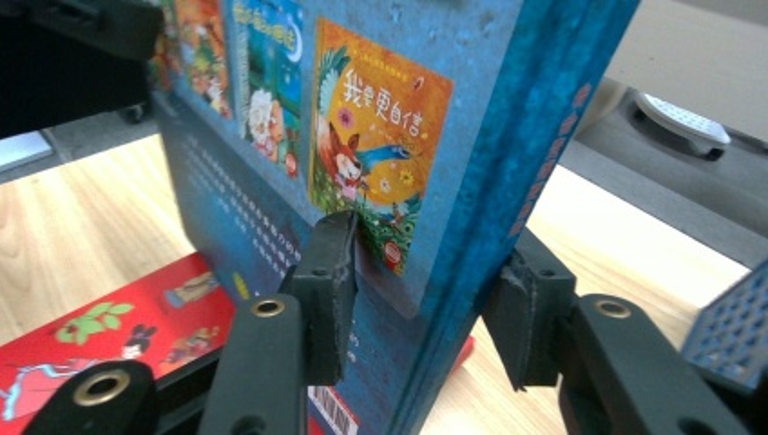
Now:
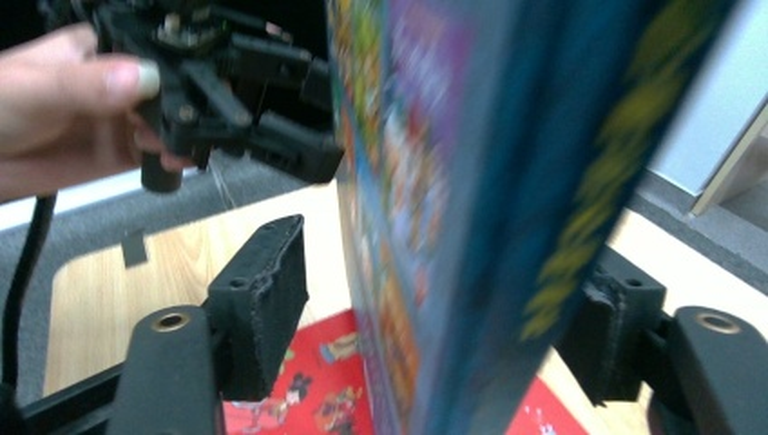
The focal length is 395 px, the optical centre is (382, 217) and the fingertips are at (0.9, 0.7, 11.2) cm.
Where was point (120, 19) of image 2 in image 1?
out of view
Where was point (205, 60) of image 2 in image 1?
out of view
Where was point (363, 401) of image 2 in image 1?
[220, 337]
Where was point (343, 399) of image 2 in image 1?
[195, 342]
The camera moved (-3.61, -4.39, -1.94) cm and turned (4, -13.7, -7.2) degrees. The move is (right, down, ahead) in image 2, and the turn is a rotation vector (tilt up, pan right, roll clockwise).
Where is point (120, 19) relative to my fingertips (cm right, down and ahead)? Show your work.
Match in image 1: out of view, so can't triangulate
Depth ≈ 17.3 cm
Right of the camera ≈ -11.6 cm
Down from the camera ≈ -8.8 cm
From the fingertips = (right, down, depth) − fingertips = (-11.6, -8.8, 17.3) − (0.9, 0.7, 11.2) = (-12.5, -9.5, 6.1) cm
If I closed now, would that point be between the fingertips? no
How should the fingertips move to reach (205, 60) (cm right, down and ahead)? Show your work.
Match in image 1: out of view, so can't triangulate
Depth ≈ 19.6 cm
Right of the camera ≈ -8.9 cm
Down from the camera ≈ -7.9 cm
From the fingertips = (right, down, depth) − fingertips = (-8.9, -7.9, 19.6) − (0.9, 0.7, 11.2) = (-9.8, -8.6, 8.4) cm
If I closed now, would that point be between the fingertips? no
